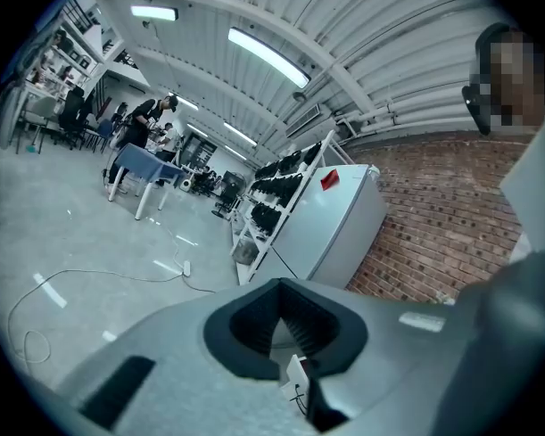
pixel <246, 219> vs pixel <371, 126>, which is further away I think pixel <246, 219>.
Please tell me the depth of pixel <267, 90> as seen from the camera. Close to 2.06 m.
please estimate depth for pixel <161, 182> Close to 3.14 m.
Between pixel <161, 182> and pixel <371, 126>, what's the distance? Just about 4.79 m.
